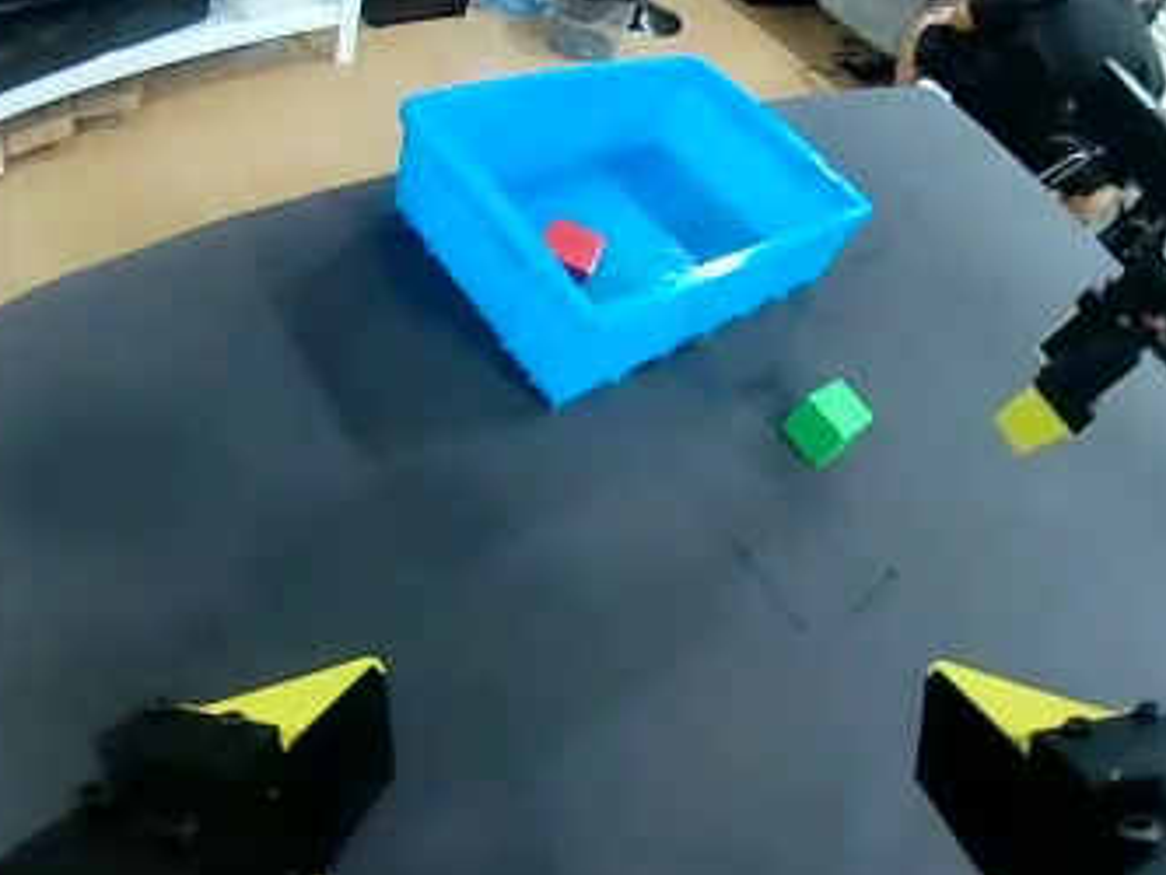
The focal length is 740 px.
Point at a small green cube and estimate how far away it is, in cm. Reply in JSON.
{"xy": [835, 414], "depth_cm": 36.4}
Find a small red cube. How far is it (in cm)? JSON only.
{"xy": [586, 239], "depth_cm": 36.6}
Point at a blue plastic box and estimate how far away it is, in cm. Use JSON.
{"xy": [716, 204], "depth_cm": 47.9}
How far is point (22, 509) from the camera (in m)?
0.22
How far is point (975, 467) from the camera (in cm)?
42.3
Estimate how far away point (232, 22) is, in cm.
134.0
